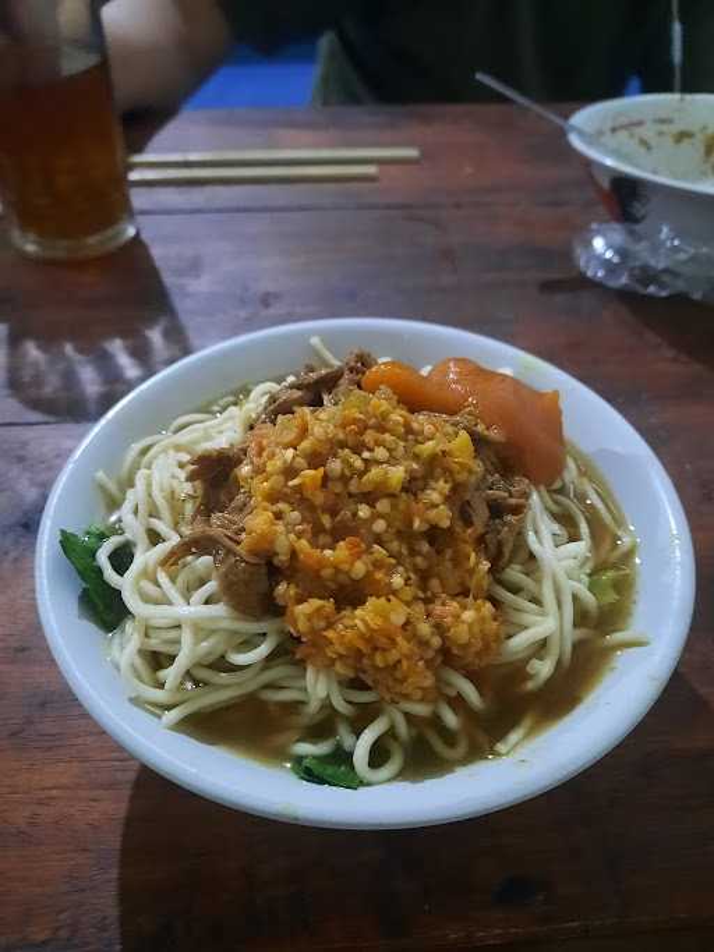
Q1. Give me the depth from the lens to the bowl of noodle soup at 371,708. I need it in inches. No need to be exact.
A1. roughly 17 inches

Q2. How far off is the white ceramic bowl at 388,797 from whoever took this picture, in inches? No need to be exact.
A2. roughly 16 inches

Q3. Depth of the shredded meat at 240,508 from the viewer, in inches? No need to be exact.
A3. roughly 18 inches

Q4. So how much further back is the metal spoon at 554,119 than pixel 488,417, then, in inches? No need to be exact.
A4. roughly 7 inches

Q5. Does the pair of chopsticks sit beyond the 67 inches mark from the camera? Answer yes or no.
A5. no

